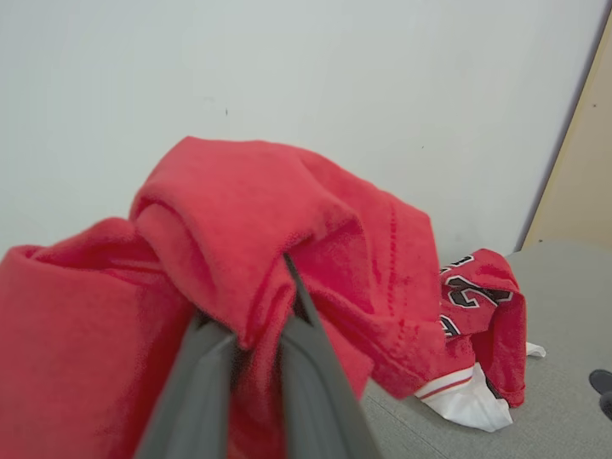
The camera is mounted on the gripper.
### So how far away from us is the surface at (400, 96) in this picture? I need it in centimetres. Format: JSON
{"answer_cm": 86.8}

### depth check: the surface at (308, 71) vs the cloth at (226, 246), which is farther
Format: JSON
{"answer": "surface at (308, 71)"}

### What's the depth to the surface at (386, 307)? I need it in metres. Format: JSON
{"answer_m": 0.121}

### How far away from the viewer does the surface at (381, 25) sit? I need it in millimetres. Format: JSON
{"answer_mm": 758}

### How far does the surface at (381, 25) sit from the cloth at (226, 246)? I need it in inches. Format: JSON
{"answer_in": 30.9}

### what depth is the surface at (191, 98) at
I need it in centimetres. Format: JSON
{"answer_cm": 55.3}

